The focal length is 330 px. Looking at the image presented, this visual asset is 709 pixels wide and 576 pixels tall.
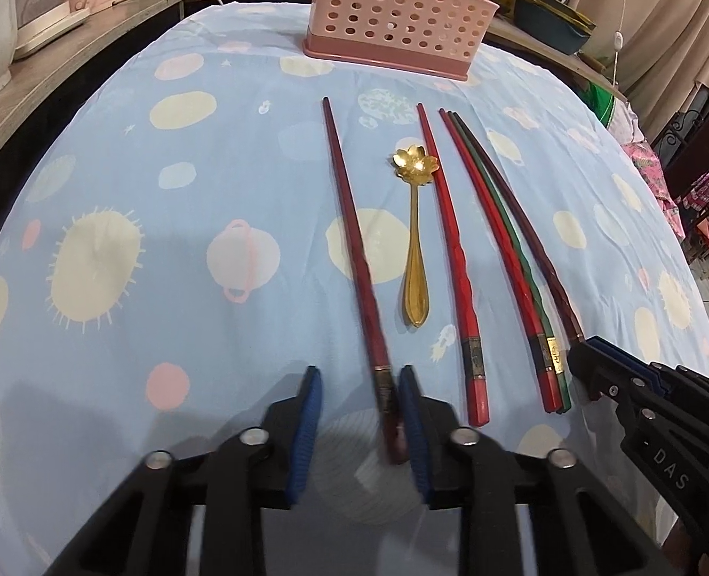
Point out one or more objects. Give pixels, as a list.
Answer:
- pink perforated caddy [396,2]

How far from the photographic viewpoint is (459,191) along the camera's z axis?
19.5 cm

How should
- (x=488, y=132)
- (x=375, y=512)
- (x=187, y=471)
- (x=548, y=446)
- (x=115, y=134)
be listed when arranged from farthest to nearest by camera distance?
(x=488, y=132), (x=115, y=134), (x=548, y=446), (x=375, y=512), (x=187, y=471)

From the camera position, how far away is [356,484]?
0.11 metres

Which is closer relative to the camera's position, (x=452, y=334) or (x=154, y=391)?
(x=154, y=391)

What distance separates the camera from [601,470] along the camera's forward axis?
12.0 centimetres

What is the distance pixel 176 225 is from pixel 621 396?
9.14 inches

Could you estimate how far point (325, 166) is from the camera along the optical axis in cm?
18.4

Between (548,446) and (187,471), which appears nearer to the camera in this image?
(187,471)

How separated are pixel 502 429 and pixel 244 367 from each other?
0.12 metres

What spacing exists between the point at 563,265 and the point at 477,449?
16.3cm

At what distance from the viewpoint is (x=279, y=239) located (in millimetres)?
154

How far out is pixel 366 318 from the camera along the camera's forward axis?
14.1cm

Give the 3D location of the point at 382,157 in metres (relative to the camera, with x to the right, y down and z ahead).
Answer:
(0.017, -0.083, 0.197)

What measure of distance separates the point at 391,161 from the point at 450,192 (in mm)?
42

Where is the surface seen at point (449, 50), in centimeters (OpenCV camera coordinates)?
(10.0, -25.2, 27.1)

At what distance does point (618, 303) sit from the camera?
0.18m

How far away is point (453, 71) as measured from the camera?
29.4 cm
